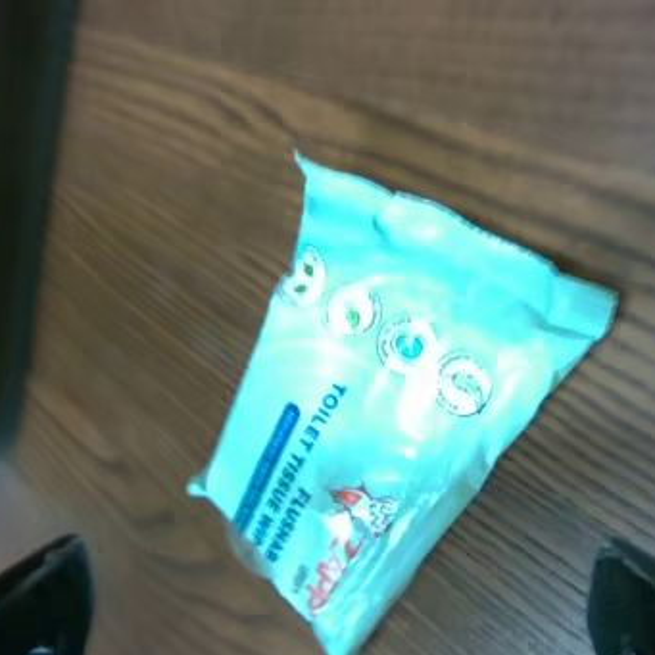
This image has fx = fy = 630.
fingertips to the teal packet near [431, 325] along approach axis: 6.0 centimeters
TCP vertical move in camera frame for the teal packet: up
lateral gap from the fingertips to the teal packet: right by 2.1 centimeters
